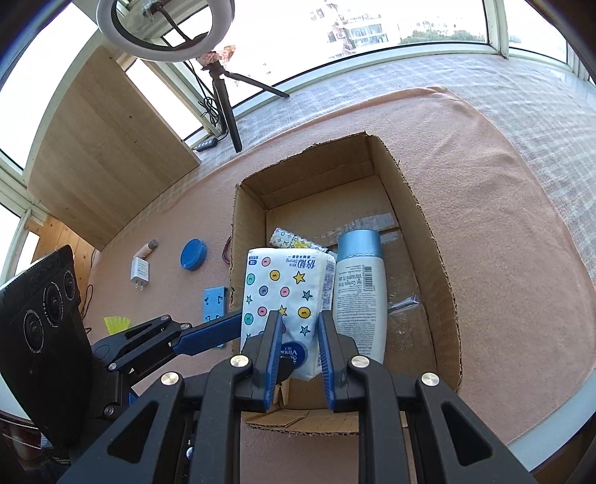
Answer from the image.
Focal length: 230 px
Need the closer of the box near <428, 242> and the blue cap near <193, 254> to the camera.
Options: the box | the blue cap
the box
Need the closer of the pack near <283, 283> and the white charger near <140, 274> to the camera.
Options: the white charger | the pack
the pack
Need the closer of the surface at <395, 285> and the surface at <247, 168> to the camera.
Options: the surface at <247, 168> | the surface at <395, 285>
the surface at <395, 285>
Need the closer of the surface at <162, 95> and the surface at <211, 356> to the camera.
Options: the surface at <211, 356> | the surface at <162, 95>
the surface at <211, 356>
